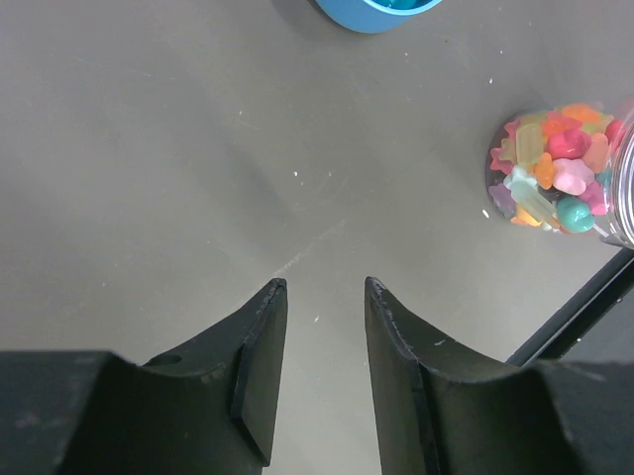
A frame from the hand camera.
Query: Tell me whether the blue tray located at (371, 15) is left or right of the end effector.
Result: right
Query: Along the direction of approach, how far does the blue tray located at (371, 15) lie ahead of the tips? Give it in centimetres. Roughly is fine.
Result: 12 cm
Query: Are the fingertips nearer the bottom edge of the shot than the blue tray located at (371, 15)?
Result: yes
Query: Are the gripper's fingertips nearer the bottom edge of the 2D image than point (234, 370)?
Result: no
